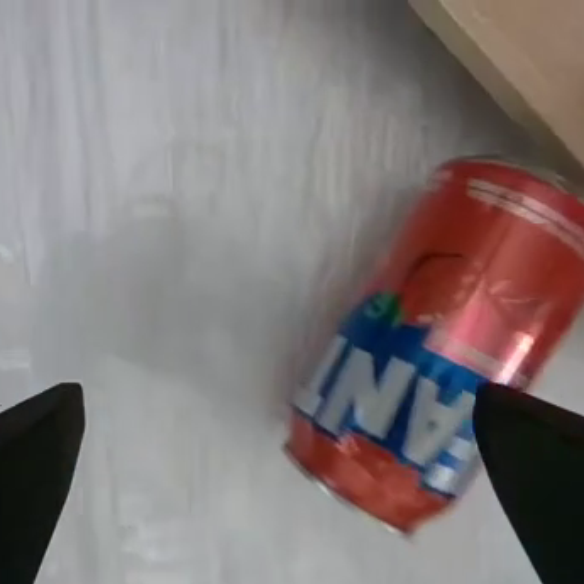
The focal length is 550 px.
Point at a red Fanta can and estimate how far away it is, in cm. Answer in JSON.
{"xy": [447, 346], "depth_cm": 16.5}
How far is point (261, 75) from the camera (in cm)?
21.0
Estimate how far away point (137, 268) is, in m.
0.21
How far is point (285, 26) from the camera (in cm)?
20.9
